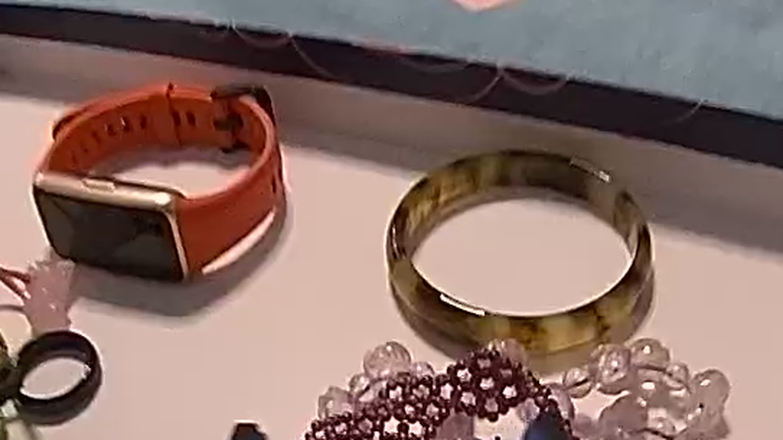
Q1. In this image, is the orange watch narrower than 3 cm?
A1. nope

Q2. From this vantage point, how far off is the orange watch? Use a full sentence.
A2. Relative to the camera, the orange watch sits at a depth of 20.2 cm.

